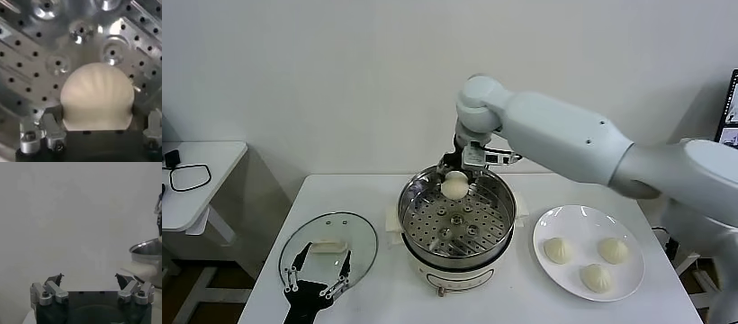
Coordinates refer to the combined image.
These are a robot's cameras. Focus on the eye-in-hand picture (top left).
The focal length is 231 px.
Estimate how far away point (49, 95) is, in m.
0.278
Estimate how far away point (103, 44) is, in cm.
27.4
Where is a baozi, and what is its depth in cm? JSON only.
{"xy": [97, 98], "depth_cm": 21.5}
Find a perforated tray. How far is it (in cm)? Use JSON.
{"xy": [77, 19], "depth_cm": 25.6}
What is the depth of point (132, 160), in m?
0.138
